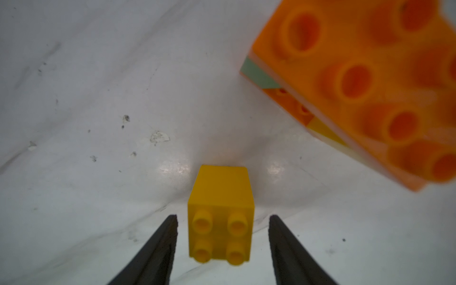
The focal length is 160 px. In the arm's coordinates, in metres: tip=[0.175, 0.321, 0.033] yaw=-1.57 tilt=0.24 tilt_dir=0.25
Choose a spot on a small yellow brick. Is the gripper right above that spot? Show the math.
Small yellow brick: pixel (220, 215)
Going straight down, the gripper lands at: (223, 227)
Offset right in the picture ≈ 0.000 m
Offset up in the picture ≈ 0.022 m
Picture right, in the arm's axes = (cos(yaw), sin(yaw)) = (cos(-1.57), sin(-1.57)) = (0.001, -1.000)
Picture up, in the arm's axes = (-sin(yaw), cos(yaw)) = (1.000, 0.001)
Move = offset right · picture right + offset up · picture up = 0.000 · (0.001, -1.000) + 0.022 · (1.000, 0.001) = (0.022, 0.000) m
New position = tip + move = (0.175, 0.321) + (0.022, 0.000) = (0.197, 0.321) m
Distance to move = √(0.022² + 0.000²) = 0.022 m
Lined up (within 0.02 m)? 0.022 ≥ 0.02, so no
